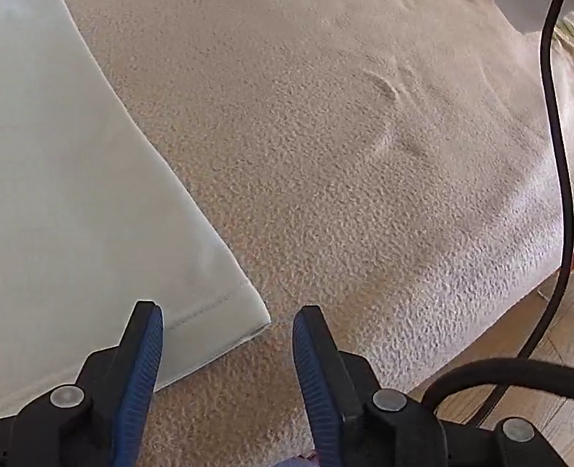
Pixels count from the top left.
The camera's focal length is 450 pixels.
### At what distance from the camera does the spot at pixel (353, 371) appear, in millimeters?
88

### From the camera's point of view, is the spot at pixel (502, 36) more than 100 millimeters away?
Yep.

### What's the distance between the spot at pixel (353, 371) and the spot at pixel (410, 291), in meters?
0.082

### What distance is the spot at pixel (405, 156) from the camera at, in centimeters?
20.5

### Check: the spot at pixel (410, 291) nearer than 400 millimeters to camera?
Yep.

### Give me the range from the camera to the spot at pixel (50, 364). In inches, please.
4.7

